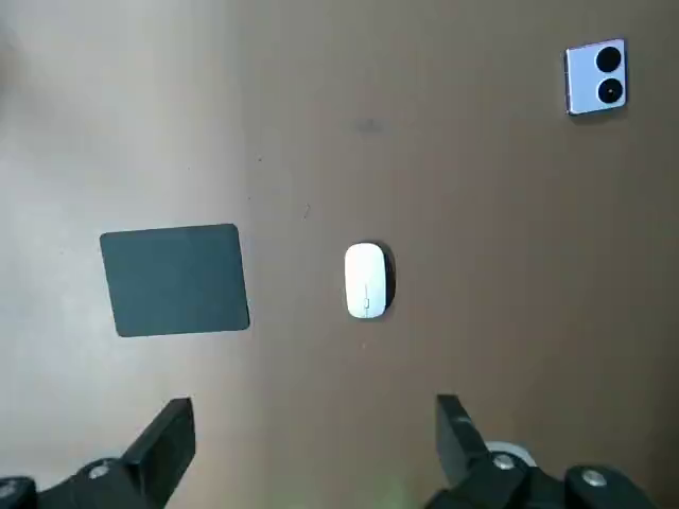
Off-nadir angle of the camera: 11°
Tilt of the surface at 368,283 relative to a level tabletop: 4°
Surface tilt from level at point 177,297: 0°
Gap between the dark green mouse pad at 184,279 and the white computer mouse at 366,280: 150 mm
